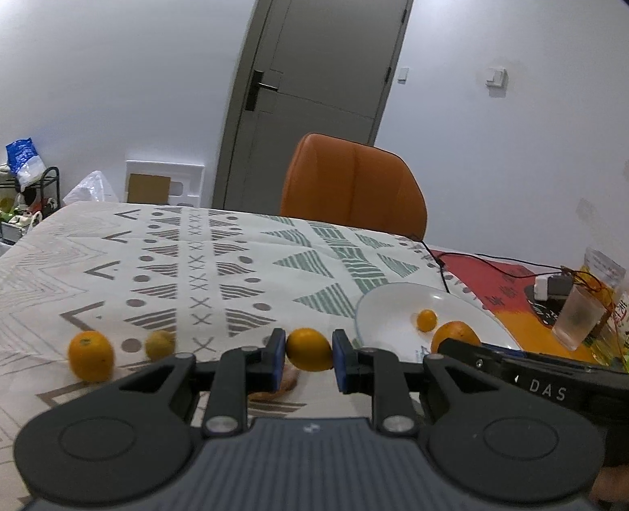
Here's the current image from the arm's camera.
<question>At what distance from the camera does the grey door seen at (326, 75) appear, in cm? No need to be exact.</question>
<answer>150 centimetres, roughly.</answer>
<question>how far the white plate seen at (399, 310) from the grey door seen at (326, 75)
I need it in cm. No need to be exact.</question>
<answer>It comes to 160 centimetres.</answer>
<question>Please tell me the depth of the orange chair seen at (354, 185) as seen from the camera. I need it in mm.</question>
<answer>About 863 millimetres from the camera.</answer>
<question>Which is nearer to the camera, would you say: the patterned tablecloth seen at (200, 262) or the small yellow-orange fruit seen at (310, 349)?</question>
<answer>The small yellow-orange fruit.</answer>
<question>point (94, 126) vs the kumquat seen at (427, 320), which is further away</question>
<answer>I'd go with point (94, 126).</answer>
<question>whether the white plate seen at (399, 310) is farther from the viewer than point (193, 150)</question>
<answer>No.</answer>
